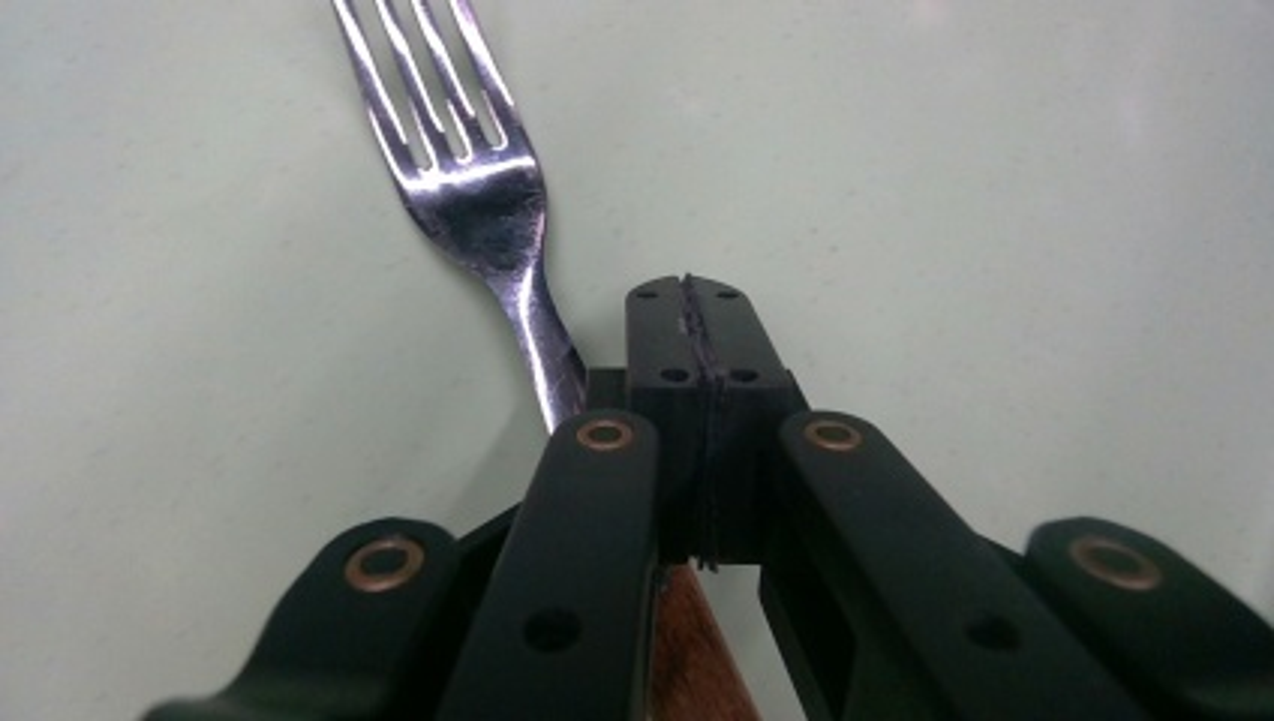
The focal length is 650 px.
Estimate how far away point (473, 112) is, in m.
0.12
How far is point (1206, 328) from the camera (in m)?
0.13
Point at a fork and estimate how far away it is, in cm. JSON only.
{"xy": [482, 193], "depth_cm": 11.4}
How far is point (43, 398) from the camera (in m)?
0.10
